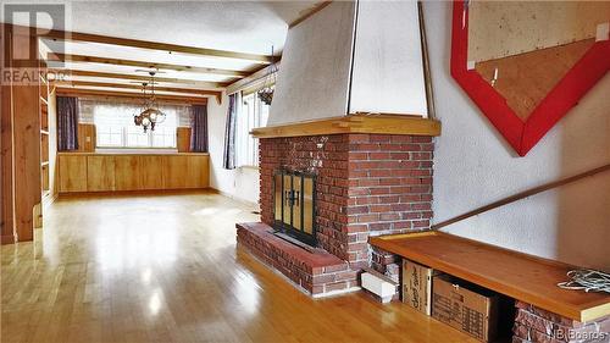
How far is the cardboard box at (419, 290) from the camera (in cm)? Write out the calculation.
Edges: (403, 258), (430, 315)
True size ≈ 42.0 cm
Size in the image = √((430 − 403)² + (315 − 258)²) = 63 px
Focal length ≈ 420 px
Depth = focal length × true size / size in the image = 420 × 42.0 / 63 = 280.0 cm
